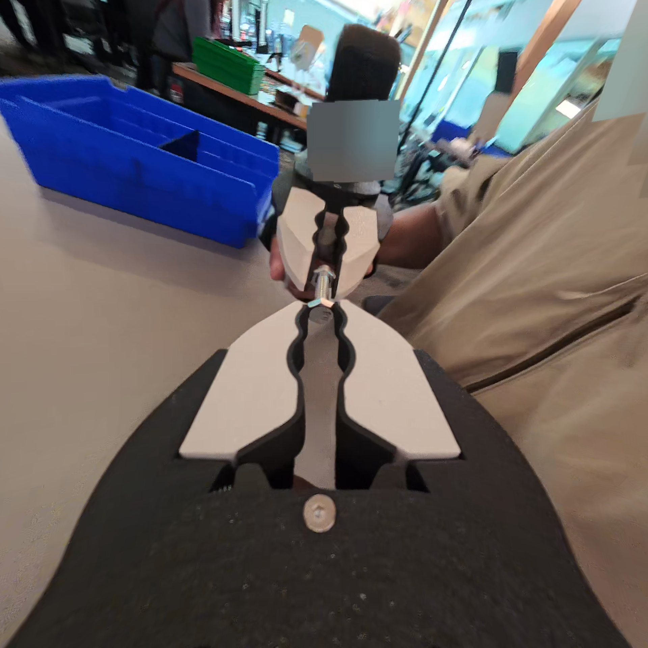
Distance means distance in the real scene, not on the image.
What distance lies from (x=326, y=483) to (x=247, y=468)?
19.1cm

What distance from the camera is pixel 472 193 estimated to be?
38.9 centimetres

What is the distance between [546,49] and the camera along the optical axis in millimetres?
2750

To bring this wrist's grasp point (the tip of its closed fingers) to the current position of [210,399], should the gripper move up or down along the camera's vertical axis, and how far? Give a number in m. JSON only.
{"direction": "down", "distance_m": 0.030}

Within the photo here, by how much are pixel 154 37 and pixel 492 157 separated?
2.052 meters

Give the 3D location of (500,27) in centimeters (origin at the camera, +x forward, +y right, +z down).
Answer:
(404.3, 262.2, -441.4)

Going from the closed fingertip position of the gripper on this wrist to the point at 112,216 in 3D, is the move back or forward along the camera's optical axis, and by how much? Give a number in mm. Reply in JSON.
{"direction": "forward", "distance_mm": 213}

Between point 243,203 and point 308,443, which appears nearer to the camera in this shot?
point 308,443

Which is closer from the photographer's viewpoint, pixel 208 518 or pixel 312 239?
pixel 208 518

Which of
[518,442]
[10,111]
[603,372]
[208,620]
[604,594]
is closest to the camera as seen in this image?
[208,620]

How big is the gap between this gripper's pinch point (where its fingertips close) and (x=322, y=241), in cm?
10.6

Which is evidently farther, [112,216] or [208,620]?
[112,216]

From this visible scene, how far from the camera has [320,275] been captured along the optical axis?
0.505 feet

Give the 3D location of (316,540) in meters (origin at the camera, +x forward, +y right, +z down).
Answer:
(0.046, -0.001, 0.036)

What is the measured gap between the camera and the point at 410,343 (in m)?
0.339

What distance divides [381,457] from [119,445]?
20.9 cm

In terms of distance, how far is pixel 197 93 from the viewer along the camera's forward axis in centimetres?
148.3

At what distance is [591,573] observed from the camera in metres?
0.143

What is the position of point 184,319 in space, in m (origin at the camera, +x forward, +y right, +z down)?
(0.285, -0.146, -0.004)

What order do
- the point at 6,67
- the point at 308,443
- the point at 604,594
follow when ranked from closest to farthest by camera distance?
the point at 604,594, the point at 308,443, the point at 6,67

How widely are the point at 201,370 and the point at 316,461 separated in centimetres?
18.2

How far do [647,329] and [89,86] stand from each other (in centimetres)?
68.7

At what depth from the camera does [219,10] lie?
155.0 centimetres

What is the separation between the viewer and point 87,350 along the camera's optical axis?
229 mm

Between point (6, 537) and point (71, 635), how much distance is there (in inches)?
7.46

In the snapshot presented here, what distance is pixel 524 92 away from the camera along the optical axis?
384.5cm

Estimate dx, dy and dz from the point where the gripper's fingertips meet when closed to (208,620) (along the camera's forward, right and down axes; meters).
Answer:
(-0.105, -0.015, 0.051)
